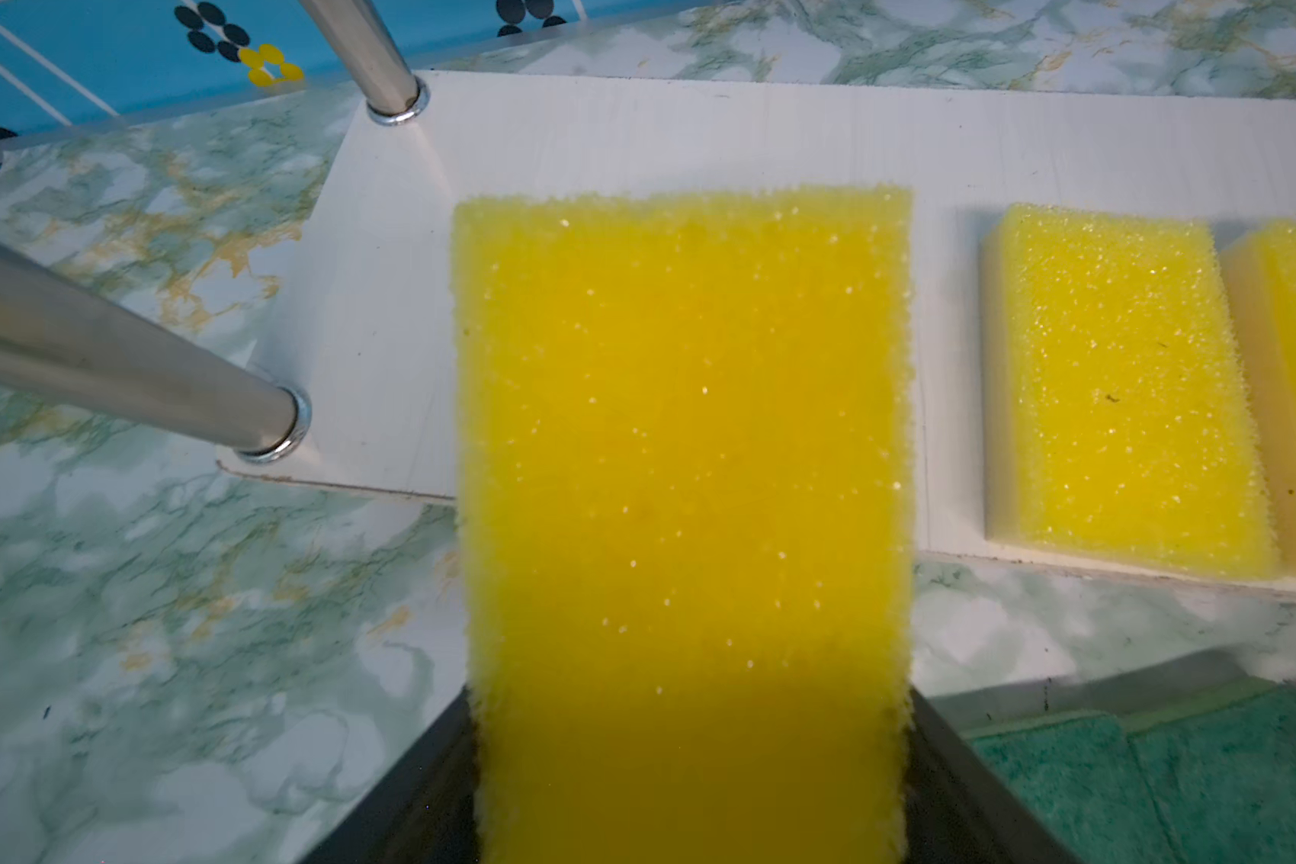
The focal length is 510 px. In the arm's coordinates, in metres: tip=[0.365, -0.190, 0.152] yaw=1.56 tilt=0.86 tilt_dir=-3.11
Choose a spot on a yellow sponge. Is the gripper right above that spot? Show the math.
Yellow sponge: pixel (683, 493)
Going straight down, the gripper lands at: (681, 698)
Offset right in the picture ≈ 0.003 m
Offset up in the picture ≈ 0.028 m
Picture right, in the arm's axes = (cos(yaw), sin(yaw)) = (cos(1.56), sin(1.56)) = (0.011, 1.000)
Picture up, in the arm's axes = (-sin(yaw), cos(yaw)) = (-1.000, 0.011)
Move = offset right × picture right + offset up × picture up = 0.003 × (0.011, 1.000) + 0.028 × (-1.000, 0.011) = (-0.028, 0.003) m
New position = tip + move = (0.365, -0.190) + (-0.028, 0.003) = (0.337, -0.187) m
Length of the move = √((-0.028)² + 0.003²) = 0.028 m
Lined up (within 0.02 m)? 0.028 ≥ 0.02, so no
